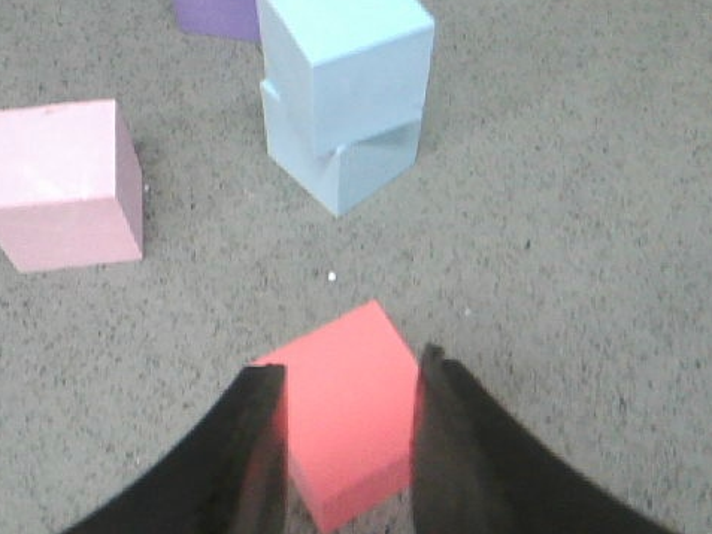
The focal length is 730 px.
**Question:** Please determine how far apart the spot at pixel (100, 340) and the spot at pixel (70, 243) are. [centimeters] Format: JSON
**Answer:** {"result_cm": 5.0}

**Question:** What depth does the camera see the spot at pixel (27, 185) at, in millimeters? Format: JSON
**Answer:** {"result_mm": 332}

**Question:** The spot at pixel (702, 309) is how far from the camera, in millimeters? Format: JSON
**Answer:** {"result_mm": 376}

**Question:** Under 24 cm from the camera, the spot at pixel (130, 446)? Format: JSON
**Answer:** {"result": false}

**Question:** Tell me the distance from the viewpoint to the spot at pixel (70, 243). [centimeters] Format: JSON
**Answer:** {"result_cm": 36.0}

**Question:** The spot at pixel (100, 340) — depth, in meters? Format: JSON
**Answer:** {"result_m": 0.360}

